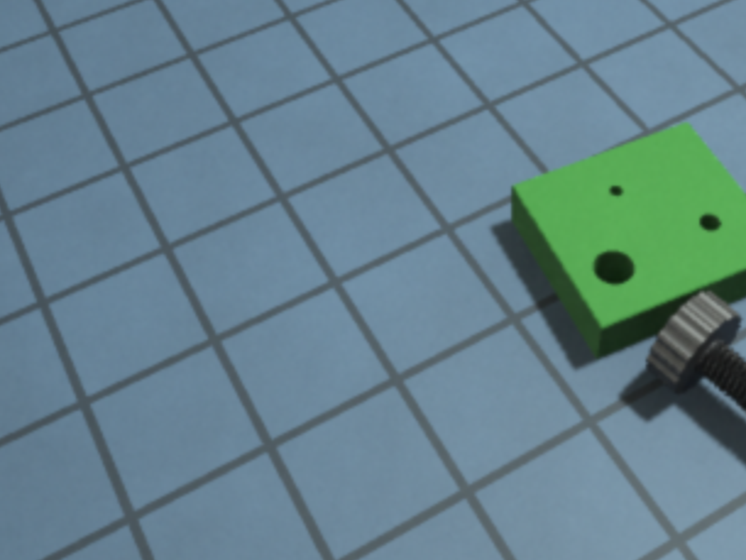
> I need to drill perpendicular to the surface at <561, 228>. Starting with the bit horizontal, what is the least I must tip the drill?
90°
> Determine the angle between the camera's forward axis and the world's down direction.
35°
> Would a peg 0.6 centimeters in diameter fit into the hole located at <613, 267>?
yes
